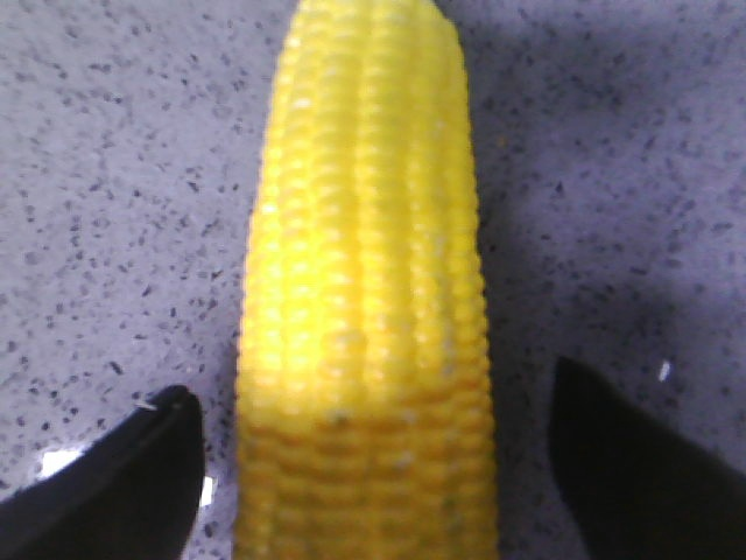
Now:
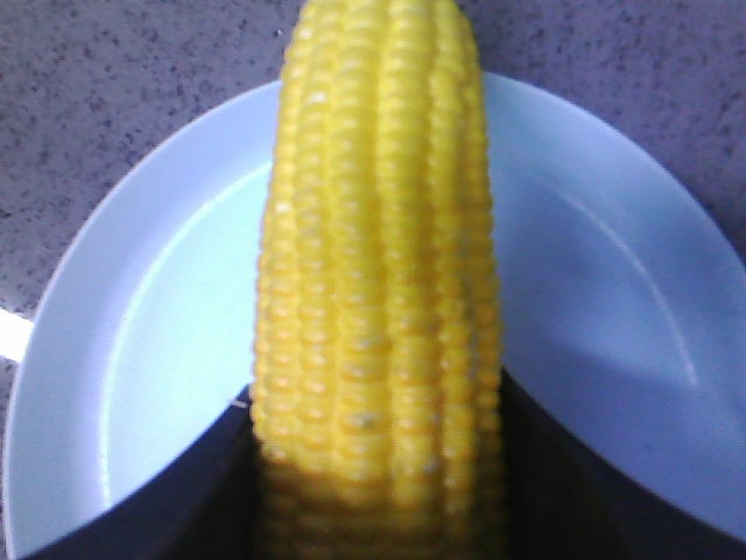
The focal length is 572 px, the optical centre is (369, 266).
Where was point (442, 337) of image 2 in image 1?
moved
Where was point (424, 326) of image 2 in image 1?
moved
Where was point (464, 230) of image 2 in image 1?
moved
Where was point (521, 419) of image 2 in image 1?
on the gripper
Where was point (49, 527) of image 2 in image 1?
out of view
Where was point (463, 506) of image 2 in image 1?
moved
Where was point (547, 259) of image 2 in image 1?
out of view
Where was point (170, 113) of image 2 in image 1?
out of view
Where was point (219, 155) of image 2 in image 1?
out of view
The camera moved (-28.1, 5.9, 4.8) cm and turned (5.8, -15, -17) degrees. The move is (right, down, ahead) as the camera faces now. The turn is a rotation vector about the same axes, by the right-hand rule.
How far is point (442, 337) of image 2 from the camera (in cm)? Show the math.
In image 1: it moved, so can't triangulate
Estimated depth ≈ 9.2 cm
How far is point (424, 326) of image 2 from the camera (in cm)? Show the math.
In image 1: it moved, so can't triangulate
Estimated depth ≈ 9.1 cm
